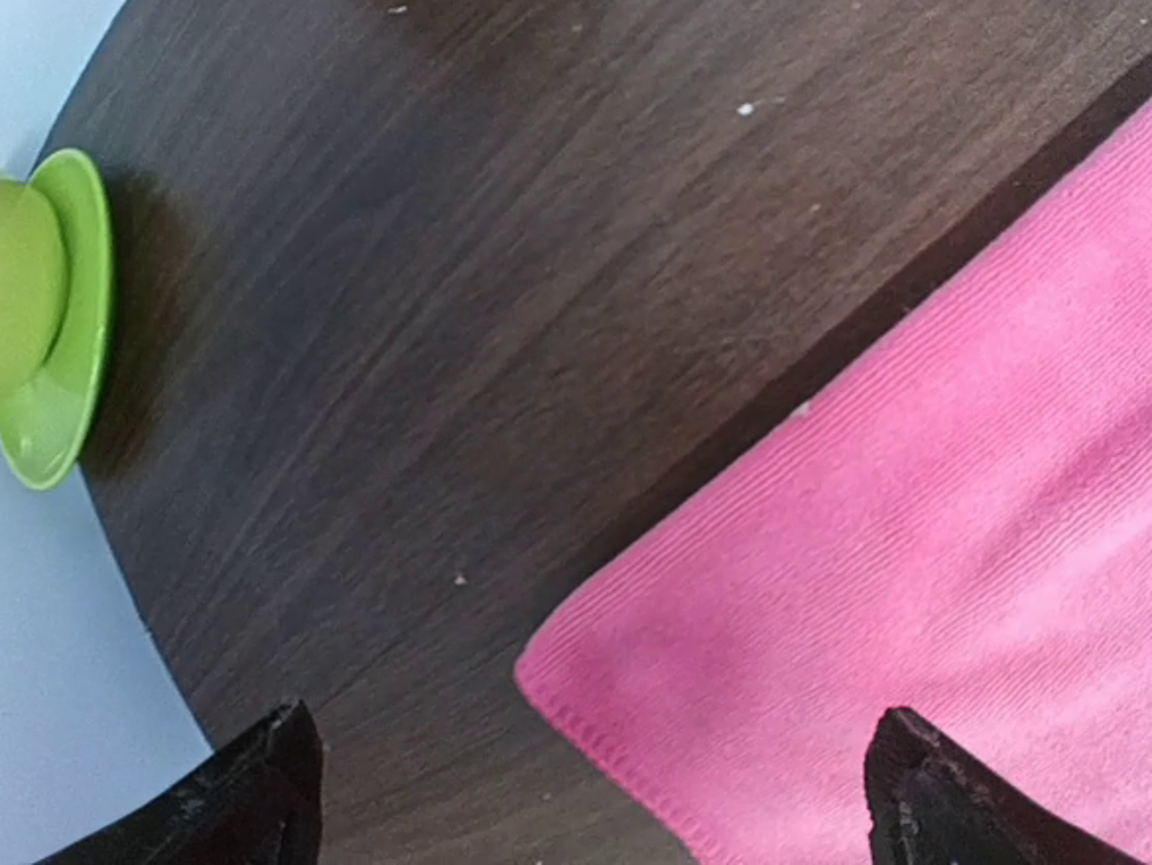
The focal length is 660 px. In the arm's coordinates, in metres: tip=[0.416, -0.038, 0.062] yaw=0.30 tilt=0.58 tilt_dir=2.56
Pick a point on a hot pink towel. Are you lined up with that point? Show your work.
Hot pink towel: pixel (960, 540)
Going straight down, the gripper lands at: (674, 661)
Error right in the picture ≈ 0.058 m
Error up in the picture ≈ 0.029 m
Picture right, in the arm's axes = (cos(yaw), sin(yaw)) = (cos(0.30), sin(0.30)) = (0.955, 0.296)
Picture up, in the arm's axes = (-sin(yaw), cos(yaw)) = (-0.296, 0.955)
Move = error right × picture right + error up × picture up = 0.058 × (0.955, 0.296) + 0.029 × (-0.296, 0.955) = (0.047, 0.045) m
Target = tip + move = (0.416, -0.038) + (0.047, 0.045) = (0.463, 0.007) m
Distance to move = √(0.047² + 0.045²) = 0.065 m
Lined up (within 0.02 m)? 0.065 ≥ 0.02, so no
